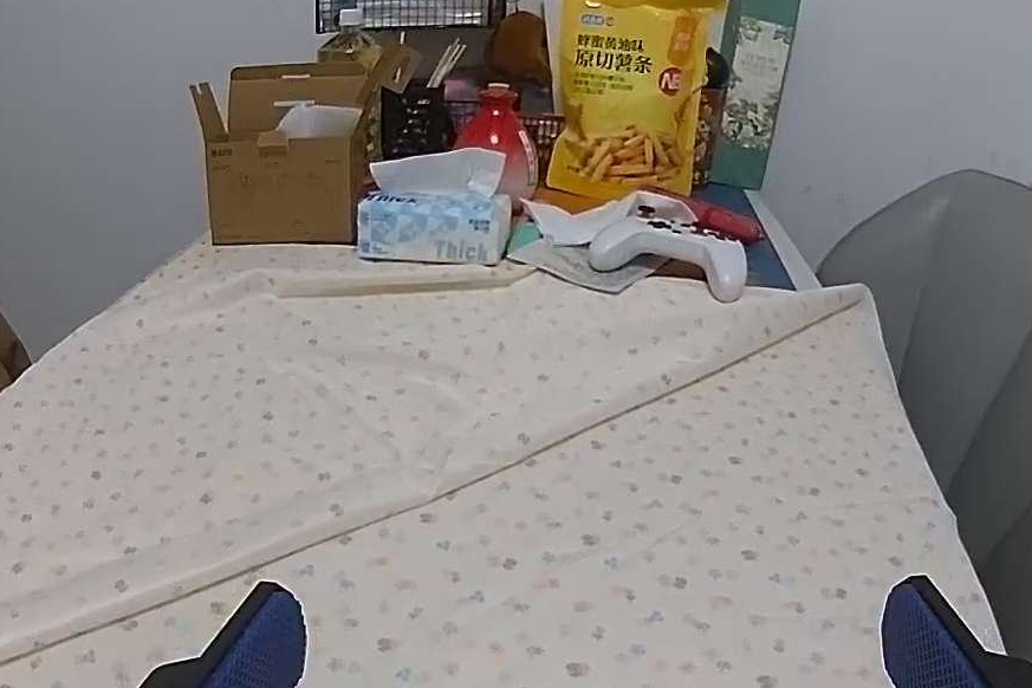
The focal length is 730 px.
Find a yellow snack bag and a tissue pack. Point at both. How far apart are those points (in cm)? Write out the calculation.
Yellow snack bag: at (633, 101), depth ~ 86.0 cm
Tissue pack: at (432, 219), depth ~ 65.2 cm
Offset in the image plane ~ 28.3 cm
Depth offset = 86.0 - 65.2 = 20.8 cm
Distance = sqrt(offset in the image plane**2 + depth offset**2) = sqrt(28.3**2 + 20.8**2) = 35.1 cm
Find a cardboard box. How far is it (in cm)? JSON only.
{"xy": [284, 160], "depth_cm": 65.5}
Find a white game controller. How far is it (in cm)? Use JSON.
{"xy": [674, 242], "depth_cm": 69.1}
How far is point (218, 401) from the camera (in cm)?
45.7
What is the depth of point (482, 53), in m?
0.97
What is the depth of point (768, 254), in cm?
82.0
